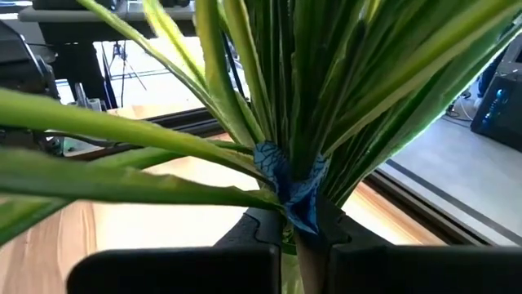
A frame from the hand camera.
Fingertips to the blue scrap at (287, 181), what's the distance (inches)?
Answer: 0.7 in.
